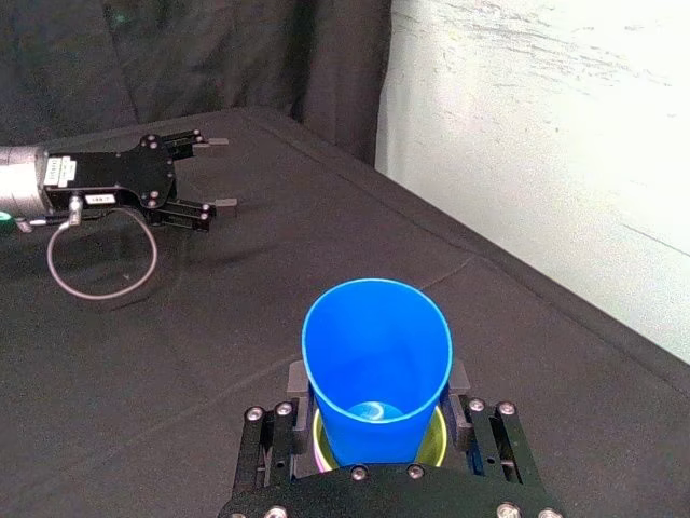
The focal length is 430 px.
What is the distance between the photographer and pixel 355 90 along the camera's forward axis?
827mm

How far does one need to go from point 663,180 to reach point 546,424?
0.42 metres

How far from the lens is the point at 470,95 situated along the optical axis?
0.77m

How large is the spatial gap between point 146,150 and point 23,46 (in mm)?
423

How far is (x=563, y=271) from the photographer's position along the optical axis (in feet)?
2.37

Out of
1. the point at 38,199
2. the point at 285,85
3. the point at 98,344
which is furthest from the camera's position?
the point at 285,85

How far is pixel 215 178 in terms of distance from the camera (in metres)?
0.59

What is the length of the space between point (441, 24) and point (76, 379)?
78.4cm

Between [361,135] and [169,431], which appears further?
[361,135]

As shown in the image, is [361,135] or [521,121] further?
[361,135]

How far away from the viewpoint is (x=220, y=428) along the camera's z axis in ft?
0.98

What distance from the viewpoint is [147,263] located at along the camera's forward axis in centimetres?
43.8

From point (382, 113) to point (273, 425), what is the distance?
940 millimetres

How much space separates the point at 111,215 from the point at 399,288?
0.45 m

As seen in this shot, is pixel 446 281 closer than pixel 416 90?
Yes

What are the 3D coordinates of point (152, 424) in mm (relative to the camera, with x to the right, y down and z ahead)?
(-140, 113, 300)

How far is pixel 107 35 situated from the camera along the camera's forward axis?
64.1 centimetres

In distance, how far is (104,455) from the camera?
28.1 centimetres

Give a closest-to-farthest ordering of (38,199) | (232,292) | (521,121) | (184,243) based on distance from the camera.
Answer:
(38,199), (232,292), (184,243), (521,121)

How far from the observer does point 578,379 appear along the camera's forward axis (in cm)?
34.0

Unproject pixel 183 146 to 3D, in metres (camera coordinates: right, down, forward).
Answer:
(-0.155, -0.112, 0.396)

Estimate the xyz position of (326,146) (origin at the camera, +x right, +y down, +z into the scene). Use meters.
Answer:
(-0.037, -0.193, 0.687)

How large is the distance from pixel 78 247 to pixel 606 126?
0.69 meters
